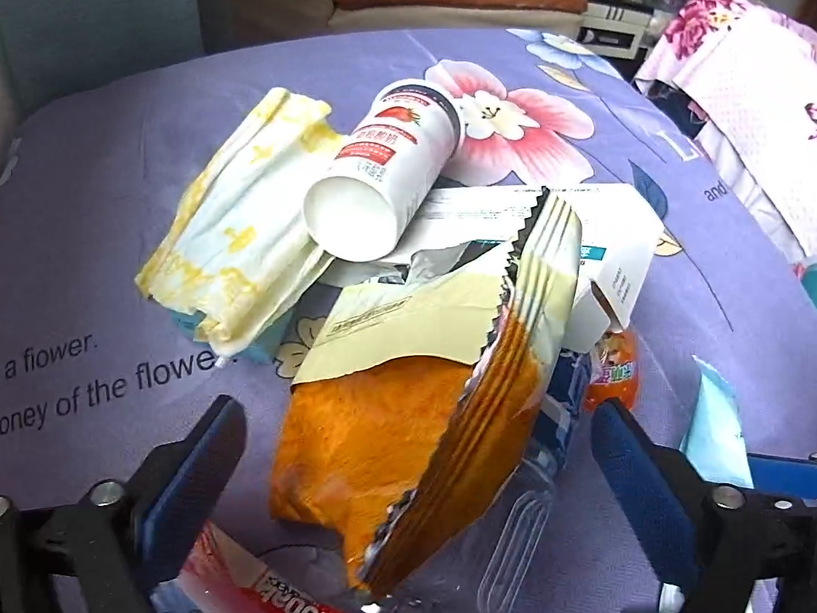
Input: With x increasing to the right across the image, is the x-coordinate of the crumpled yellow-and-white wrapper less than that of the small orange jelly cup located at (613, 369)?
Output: yes
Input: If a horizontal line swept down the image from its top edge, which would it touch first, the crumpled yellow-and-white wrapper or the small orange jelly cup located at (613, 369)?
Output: the crumpled yellow-and-white wrapper
